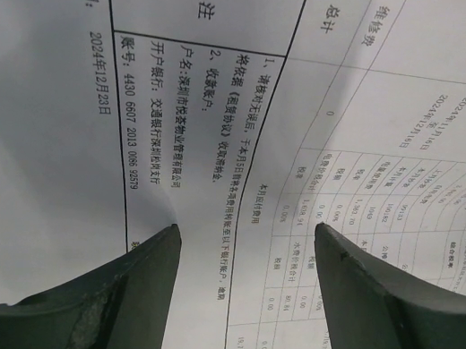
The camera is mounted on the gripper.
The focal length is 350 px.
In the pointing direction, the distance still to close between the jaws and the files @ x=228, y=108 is 32 mm.
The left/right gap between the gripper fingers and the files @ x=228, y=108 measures 5 mm left.
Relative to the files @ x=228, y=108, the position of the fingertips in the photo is lower.
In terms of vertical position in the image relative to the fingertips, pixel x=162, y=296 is further down.
